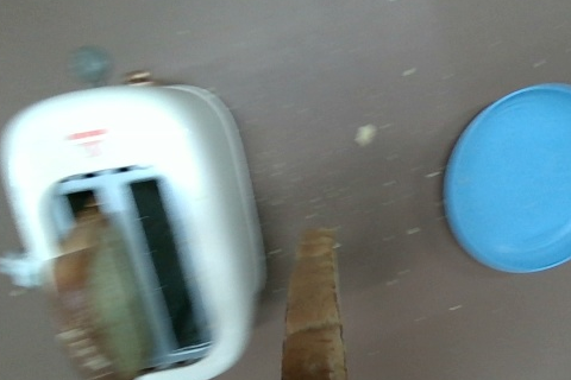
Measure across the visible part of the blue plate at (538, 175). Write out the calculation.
True span ≈ 19.9 cm
Opposite edges: (537, 86), (537, 270)
Span in pixels = 270 - 86 = 184 px
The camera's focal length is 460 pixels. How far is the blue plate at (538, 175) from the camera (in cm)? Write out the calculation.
Distance = focal length × true span / span in pixels = 460 × 19.9 / 184 = 49.8 cm
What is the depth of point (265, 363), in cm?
52.9
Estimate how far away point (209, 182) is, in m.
0.32
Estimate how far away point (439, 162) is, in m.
0.49
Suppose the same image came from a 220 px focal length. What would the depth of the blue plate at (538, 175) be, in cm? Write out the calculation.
Distance = focal length × true span / span in pixels = 220 × 19.9 / 184 = 23.8 cm
